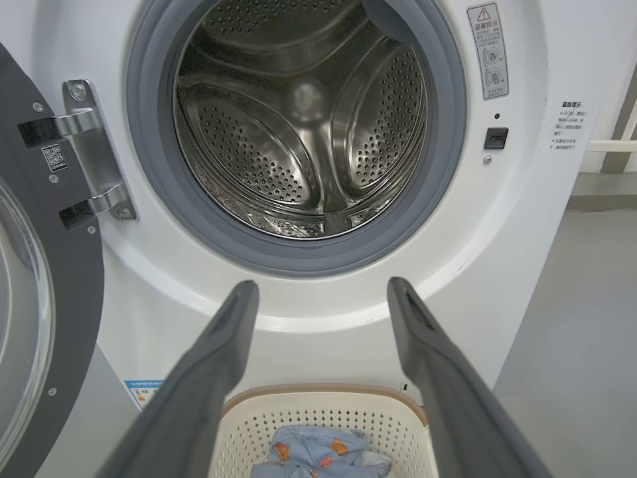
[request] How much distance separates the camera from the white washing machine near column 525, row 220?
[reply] 0.363 m
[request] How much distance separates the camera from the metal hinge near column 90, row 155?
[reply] 0.304 m
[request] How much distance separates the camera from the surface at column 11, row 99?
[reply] 0.229 m
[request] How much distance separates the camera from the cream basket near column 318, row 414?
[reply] 0.480 m
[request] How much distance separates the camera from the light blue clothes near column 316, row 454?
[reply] 0.449 m
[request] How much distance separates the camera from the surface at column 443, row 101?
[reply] 0.308 m
